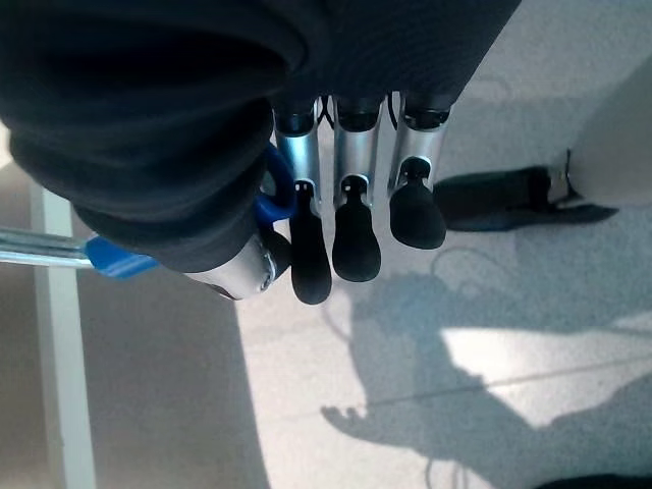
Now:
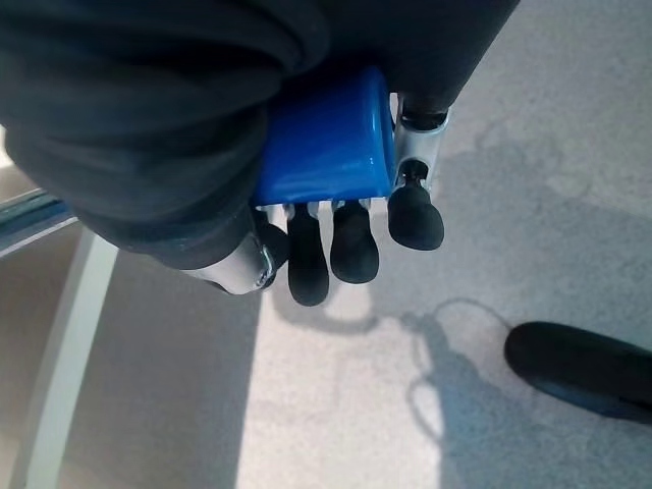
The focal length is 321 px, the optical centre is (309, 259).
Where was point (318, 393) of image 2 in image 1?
[294, 304]
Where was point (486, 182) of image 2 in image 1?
hidden
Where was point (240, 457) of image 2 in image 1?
[250, 377]
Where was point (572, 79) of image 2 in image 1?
out of view
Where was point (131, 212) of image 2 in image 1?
on the gripper
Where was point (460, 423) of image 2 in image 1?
[409, 281]
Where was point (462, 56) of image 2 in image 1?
on the gripper
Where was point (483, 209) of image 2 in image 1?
hidden
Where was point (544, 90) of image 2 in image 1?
out of view
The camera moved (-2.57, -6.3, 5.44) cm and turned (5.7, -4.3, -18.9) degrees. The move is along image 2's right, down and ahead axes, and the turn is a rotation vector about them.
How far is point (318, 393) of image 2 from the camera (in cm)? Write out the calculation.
Same point in image 1: (294, 304)
Lens distortion: small
Without the rotation = (294, 304) rotated by (-5.7, 4.3, 18.9) degrees = (298, 333)
Parallax in y = 333 − 393 = -60 px
Pixels from centre = 333 − 259 = 74 px
Depth = (focal length × move down − pixels from centre × move ahead) / parallax = (321 × (-6.3) − 74 × 5.44) / (-60) = (-2022.3 − 402.56) / (-60) = -2424.86 / (-60) = 40.4 cm
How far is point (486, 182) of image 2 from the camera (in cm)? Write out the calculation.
Same point in image 1: hidden, so can't triangulate
Depth ≈ 38.6 cm
